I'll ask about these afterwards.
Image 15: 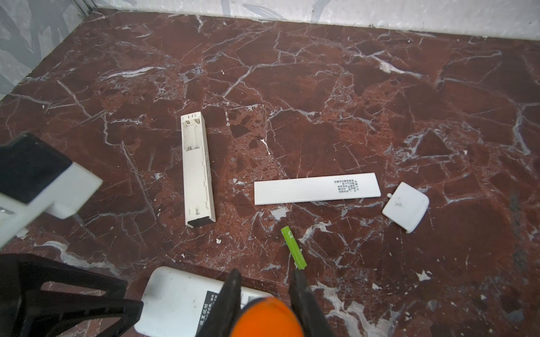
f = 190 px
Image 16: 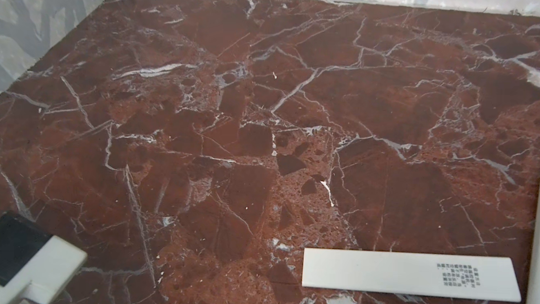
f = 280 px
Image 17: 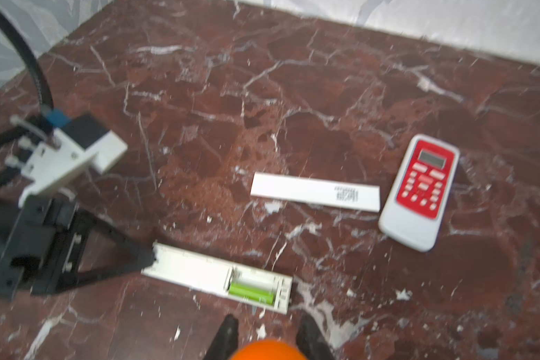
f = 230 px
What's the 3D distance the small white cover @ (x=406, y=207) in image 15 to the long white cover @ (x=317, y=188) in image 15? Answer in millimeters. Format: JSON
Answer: {"result_mm": 100}
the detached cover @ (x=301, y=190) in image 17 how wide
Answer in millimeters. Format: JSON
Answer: {"result_mm": 30}
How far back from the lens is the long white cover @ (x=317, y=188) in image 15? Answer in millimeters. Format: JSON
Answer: {"result_mm": 235}
